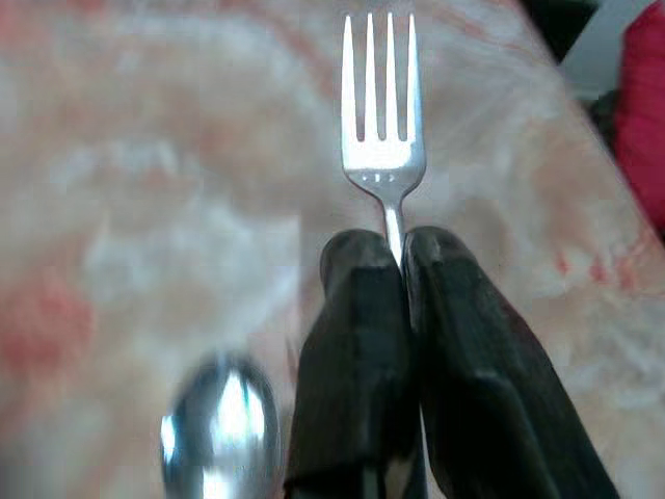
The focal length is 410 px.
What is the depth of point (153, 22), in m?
0.324
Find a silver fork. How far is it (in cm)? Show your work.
Location: (387, 166)
Endpoints: (342, 144), (422, 137)
Apparent size = sqrt((422 - 342)^2 + (144 - 137)^2) = 80 px
True size: about 2.5 cm
Depth = focal length * true size / apparent size = 410 * 2.5 / 80 = 12.8 cm
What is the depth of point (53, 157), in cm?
22.7
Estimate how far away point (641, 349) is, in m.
0.216
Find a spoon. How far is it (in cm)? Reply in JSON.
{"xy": [234, 463], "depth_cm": 13.8}
